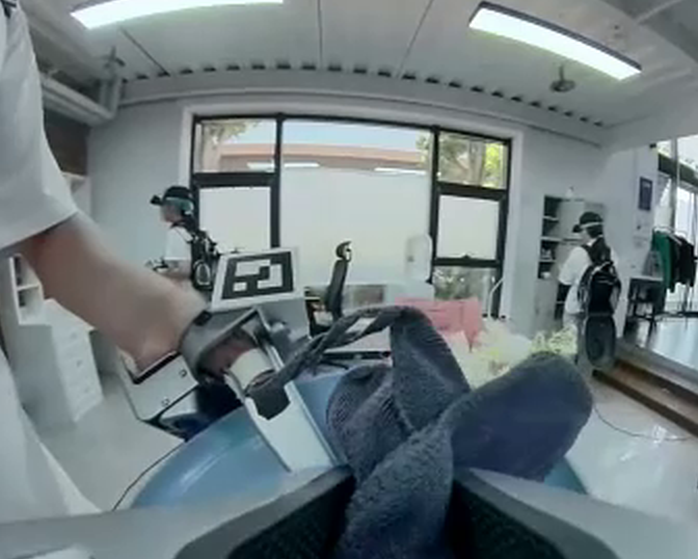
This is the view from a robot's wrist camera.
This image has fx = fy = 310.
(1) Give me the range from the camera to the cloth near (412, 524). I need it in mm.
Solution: Maybe 71 millimeters.
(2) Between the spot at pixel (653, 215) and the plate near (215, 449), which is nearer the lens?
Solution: The plate near (215, 449).
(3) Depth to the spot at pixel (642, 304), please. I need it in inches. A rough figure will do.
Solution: That's 120 inches.
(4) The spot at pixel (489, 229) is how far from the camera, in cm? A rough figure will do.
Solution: I'd estimate 345 centimeters.
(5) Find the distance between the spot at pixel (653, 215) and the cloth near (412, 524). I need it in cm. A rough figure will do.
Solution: Around 515 centimeters, point to point.
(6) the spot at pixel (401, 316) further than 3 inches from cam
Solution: Yes.
